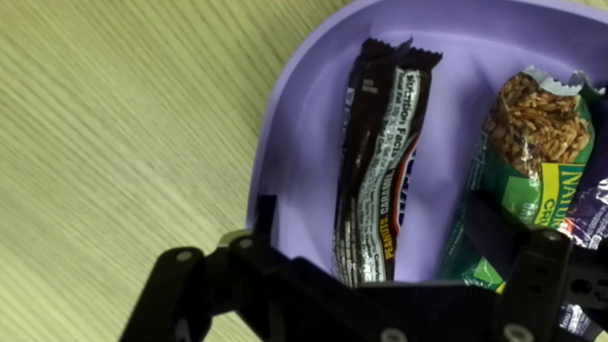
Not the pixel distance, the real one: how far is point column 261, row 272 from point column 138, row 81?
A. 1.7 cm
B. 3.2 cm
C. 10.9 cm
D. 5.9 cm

C. 10.9 cm

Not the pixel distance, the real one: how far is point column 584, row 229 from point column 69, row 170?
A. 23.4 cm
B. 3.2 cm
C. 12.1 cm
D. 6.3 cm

A. 23.4 cm

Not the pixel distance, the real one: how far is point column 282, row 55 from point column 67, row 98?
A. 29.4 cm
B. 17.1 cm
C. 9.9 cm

C. 9.9 cm

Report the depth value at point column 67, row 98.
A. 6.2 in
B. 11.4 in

A. 6.2 in

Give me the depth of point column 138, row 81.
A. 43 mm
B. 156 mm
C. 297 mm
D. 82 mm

B. 156 mm

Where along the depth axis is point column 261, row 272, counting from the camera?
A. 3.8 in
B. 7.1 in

A. 3.8 in

